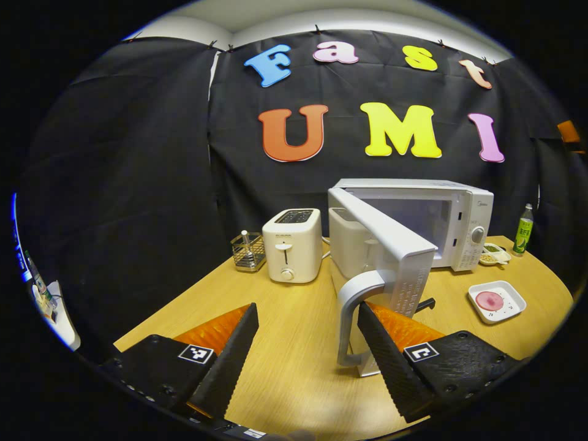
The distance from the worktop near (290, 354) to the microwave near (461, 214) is 47.4 cm.
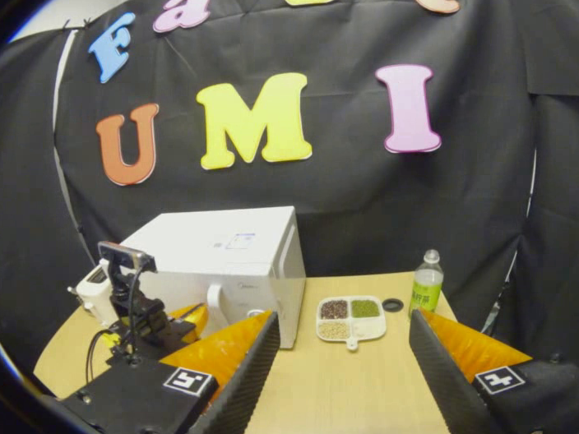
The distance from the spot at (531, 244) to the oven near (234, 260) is 90.9 cm.
